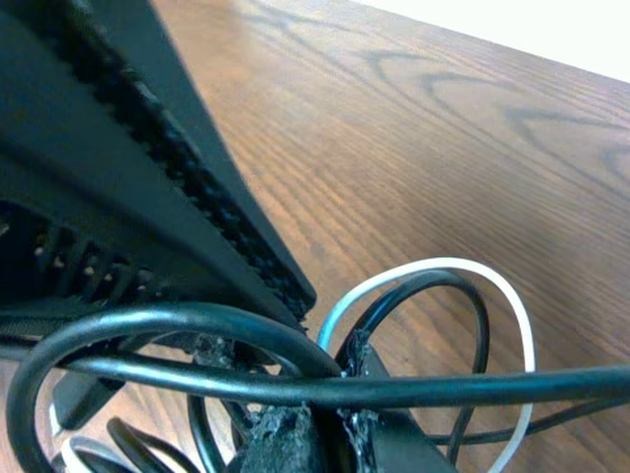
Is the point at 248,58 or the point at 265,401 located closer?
the point at 265,401

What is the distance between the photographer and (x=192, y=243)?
0.07m

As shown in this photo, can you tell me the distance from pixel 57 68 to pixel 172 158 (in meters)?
0.02

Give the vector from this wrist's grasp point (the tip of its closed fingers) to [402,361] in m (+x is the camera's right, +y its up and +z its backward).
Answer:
(0.062, -0.056, -0.210)

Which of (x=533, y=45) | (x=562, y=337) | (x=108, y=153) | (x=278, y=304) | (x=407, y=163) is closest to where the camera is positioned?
(x=108, y=153)

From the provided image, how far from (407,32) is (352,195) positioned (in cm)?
28.5

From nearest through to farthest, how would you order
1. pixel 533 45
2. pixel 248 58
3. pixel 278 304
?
pixel 278 304, pixel 533 45, pixel 248 58

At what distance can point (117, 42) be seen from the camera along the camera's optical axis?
73 mm

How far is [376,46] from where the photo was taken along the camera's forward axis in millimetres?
548

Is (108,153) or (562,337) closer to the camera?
(108,153)

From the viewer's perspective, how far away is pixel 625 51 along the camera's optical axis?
0.41 m

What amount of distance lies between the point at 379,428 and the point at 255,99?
51.6cm

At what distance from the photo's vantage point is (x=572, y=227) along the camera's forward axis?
0.34 metres

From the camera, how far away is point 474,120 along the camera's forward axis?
43.2cm

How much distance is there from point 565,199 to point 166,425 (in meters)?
0.37

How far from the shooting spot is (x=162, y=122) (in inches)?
2.98

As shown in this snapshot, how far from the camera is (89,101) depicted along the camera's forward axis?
0.07 m

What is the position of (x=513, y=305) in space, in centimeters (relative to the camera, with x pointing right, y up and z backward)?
(14.3, -5.0, -30.3)

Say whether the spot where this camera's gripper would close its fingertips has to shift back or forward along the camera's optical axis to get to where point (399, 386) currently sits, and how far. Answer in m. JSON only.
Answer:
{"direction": "back", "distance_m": 0.025}

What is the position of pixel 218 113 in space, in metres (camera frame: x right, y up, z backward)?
(-0.120, 0.153, -0.532)

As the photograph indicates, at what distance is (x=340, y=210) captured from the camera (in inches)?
15.69

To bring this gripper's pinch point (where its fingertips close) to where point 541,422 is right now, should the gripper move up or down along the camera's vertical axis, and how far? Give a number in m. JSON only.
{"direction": "down", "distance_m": 0.082}

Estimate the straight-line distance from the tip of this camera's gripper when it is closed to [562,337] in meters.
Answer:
0.26

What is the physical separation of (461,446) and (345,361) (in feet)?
0.73

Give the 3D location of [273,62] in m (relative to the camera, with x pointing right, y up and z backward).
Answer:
(-0.056, 0.236, -0.576)

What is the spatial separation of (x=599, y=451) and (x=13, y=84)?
32.1 cm

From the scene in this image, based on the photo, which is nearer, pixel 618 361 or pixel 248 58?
pixel 618 361
